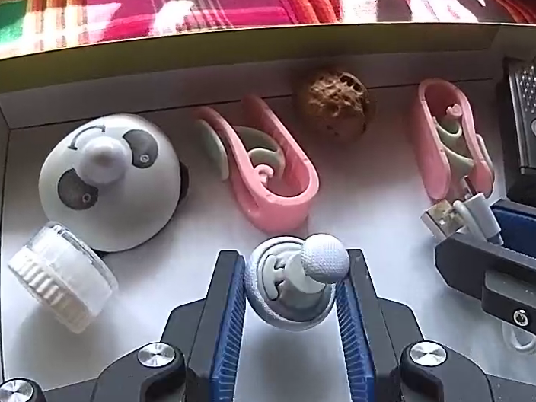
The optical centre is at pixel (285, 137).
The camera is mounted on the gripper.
Operator: Write the position of the brown nut relative to the camera as x, y, z, in mm, using the axes x right, y down, z forward.
Robot: (16, -15, 155)
Operator: Estimate where the panda dome is relative to the camera in 3D, returning x, y, z in mm with axes x right, y down, z forward.
Robot: (-51, 10, 127)
Operator: xyz of the small grey knobbed gadget relative to the camera, in mm, axes x right, y down, z forward.
Robot: (1, 35, 108)
